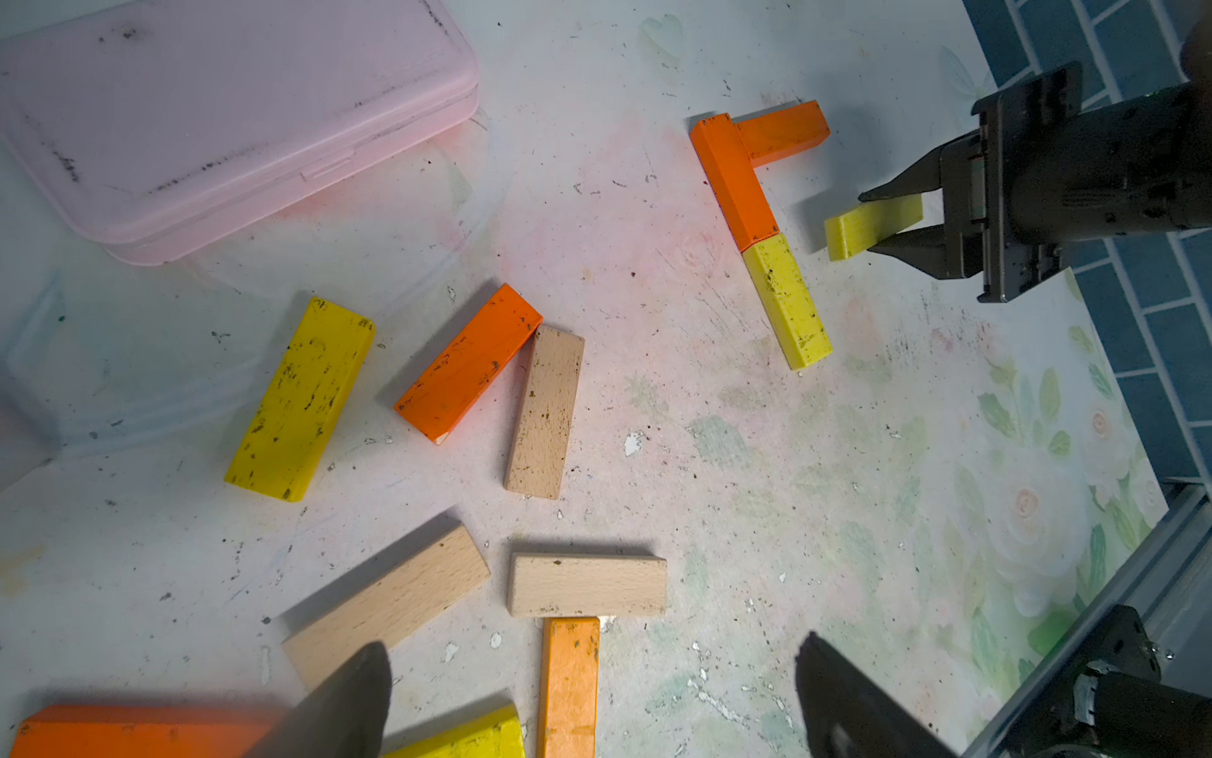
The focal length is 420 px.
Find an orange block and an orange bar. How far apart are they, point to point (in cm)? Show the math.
Orange block: at (490, 340), depth ≈ 23.0 cm
Orange bar: at (776, 135), depth ≈ 31.4 cm
Difference in the image plane ≈ 24.6 cm
Depth difference = 31.4 - 23.0 = 8.4 cm
Total distance = sqrt(difference in the image plane^2 + depth difference^2) = sqrt(24.6^2 + 8.4^2) = 26.0 cm
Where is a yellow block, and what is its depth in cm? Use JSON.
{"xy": [275, 462], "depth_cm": 19.3}
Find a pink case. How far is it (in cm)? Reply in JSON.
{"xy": [183, 114], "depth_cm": 18.5}
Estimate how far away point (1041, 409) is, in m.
0.400
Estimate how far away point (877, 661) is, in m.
0.303
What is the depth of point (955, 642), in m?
0.330
